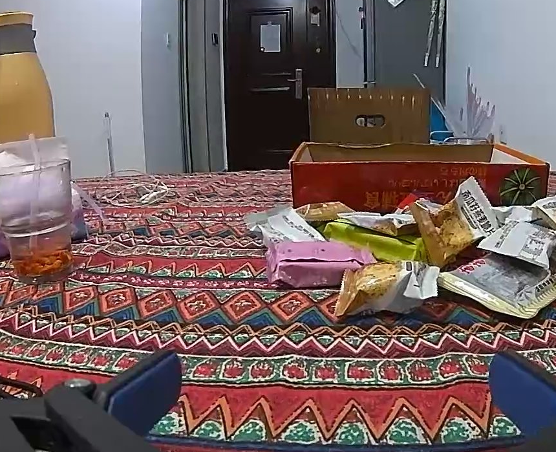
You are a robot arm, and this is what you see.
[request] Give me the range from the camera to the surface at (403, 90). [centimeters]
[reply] 149.0 centimeters.
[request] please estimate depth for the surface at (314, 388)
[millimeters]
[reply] 253 millimeters.
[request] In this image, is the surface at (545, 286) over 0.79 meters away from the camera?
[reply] No.
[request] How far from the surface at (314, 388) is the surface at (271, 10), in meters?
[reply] 5.039 meters.
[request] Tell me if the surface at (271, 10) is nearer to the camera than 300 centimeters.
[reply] No.
